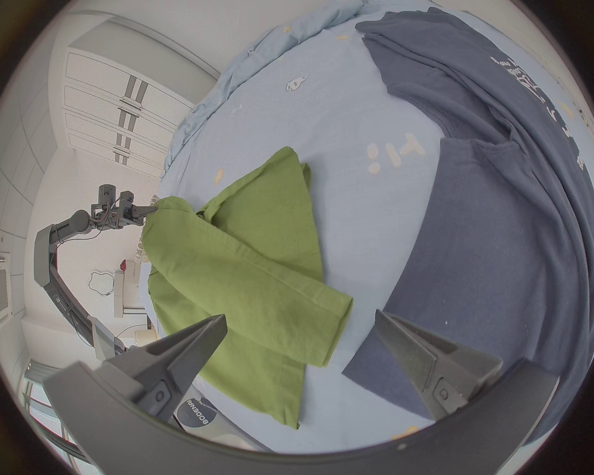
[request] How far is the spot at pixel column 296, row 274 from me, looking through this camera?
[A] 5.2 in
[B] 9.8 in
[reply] A
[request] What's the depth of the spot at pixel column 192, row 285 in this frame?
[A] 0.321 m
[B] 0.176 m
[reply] B
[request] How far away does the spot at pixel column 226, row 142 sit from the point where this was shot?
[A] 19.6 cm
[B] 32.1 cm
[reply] B
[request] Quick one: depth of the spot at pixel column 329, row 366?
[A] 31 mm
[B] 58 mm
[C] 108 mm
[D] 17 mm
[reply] C
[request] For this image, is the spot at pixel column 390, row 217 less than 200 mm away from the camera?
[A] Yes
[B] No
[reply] A
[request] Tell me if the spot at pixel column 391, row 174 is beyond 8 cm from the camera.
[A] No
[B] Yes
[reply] B
